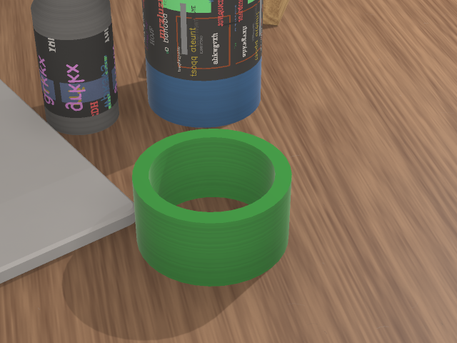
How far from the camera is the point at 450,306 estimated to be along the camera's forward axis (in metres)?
0.52

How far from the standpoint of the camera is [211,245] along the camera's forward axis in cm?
51.4

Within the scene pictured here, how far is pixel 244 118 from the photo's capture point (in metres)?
0.68

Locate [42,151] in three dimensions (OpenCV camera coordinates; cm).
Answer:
(-12.8, -1.4, 62.4)

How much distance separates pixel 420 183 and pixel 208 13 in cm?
18.5

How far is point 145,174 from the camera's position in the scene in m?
0.54

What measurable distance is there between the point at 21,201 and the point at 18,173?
0.03 meters

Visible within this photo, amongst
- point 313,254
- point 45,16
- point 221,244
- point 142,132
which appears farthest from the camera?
point 142,132

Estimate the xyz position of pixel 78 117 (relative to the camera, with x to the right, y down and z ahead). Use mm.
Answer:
(-108, -39, 652)

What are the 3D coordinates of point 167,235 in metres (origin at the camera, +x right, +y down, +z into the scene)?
(-0.035, 0.037, 0.518)

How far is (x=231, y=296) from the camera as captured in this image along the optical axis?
0.53 m

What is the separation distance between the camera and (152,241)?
53.2 cm

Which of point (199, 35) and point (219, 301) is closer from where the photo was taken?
point (219, 301)

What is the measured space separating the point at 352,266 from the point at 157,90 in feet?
0.70

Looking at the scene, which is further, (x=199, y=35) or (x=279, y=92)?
(x=279, y=92)

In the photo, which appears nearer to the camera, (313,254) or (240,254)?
(240,254)

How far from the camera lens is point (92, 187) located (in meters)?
0.59

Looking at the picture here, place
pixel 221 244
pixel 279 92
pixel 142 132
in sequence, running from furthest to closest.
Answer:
pixel 279 92, pixel 142 132, pixel 221 244

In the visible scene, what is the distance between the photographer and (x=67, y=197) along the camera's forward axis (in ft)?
1.91

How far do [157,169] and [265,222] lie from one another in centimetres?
8.4

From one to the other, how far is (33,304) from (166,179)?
0.382 feet

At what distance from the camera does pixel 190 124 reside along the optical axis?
0.67 metres
